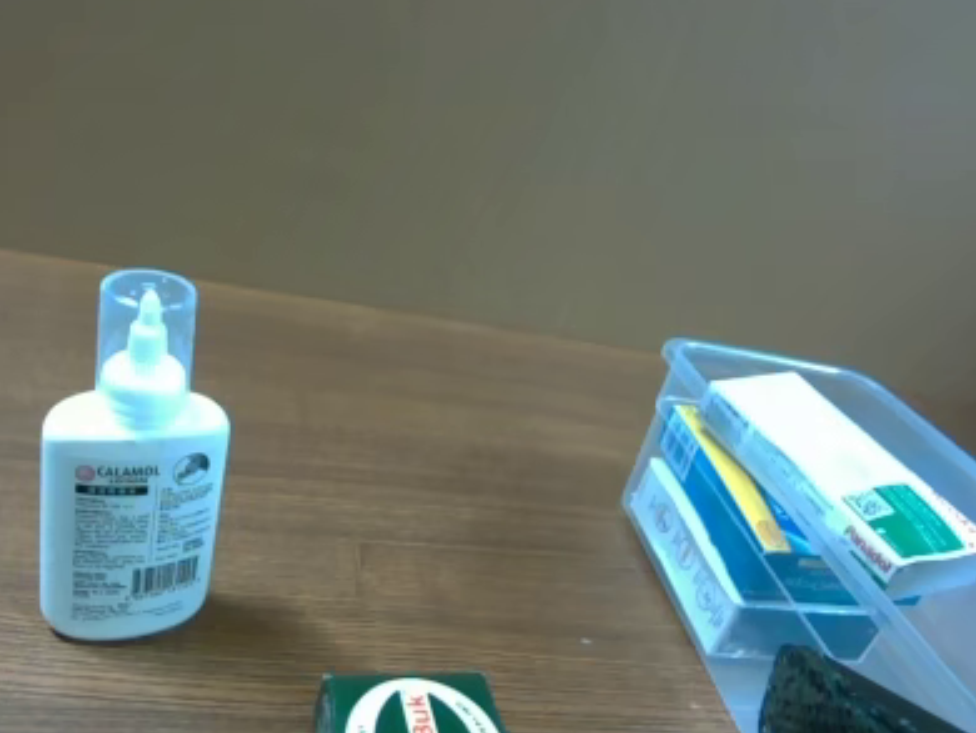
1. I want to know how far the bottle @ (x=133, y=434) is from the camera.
26.2cm
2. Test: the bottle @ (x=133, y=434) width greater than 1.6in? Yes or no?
yes
